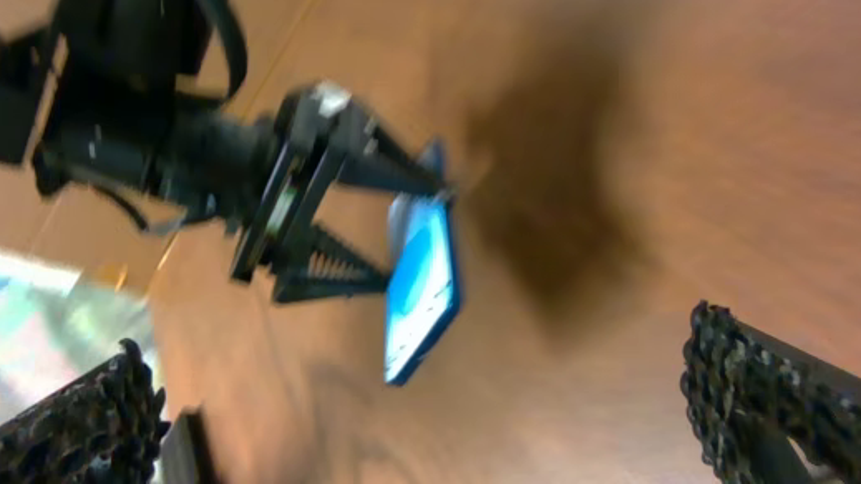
sideways offset the phone vs gripper
About 1.2cm to the right.

Going 6cm along the direction the fingers point: short of the phone still?
yes

